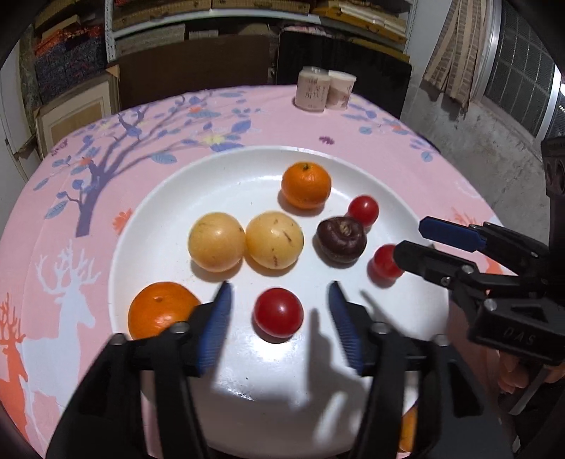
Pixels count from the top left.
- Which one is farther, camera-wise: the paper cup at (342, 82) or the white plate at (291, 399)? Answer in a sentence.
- Comparing the white plate at (291, 399) and the paper cup at (342, 82), the more distant object is the paper cup.
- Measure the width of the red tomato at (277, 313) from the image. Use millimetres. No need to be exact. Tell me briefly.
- The width of the red tomato at (277, 313) is 29 mm.
